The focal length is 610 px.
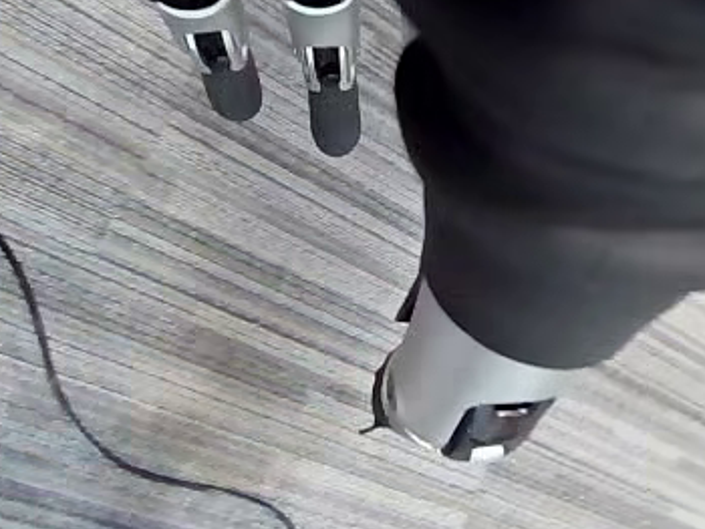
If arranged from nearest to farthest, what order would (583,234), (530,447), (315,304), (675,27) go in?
(675,27)
(583,234)
(315,304)
(530,447)

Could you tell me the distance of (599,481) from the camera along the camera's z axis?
0.79 m

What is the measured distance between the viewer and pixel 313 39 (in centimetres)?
16.6

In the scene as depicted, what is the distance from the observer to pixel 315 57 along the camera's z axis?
0.576ft

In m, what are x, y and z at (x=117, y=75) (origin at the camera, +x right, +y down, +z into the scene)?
(-0.207, -0.168, 0.557)

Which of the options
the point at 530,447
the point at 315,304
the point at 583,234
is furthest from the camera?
the point at 530,447

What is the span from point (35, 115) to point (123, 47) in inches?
3.71

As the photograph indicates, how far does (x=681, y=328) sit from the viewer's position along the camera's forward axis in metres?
0.82

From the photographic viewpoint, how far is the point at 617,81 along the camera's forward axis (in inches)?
2.62

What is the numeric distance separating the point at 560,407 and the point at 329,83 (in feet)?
2.21

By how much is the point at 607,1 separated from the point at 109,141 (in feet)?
1.84

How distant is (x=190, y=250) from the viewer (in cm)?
59.3

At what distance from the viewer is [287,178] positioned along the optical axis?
24.09 inches

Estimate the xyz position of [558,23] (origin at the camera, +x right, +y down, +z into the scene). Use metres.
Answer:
(0.023, -0.027, 0.065)

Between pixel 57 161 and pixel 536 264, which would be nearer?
pixel 536 264

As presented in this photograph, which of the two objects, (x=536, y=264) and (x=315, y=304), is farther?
(x=315, y=304)

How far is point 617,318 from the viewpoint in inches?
4.16

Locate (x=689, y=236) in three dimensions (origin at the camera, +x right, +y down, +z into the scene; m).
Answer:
(0.052, -0.004, 0.090)

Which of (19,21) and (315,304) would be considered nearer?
(19,21)

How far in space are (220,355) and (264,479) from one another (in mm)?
137

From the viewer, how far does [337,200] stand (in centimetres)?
63.0

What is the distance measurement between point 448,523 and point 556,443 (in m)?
0.17

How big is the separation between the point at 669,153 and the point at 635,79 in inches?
0.50
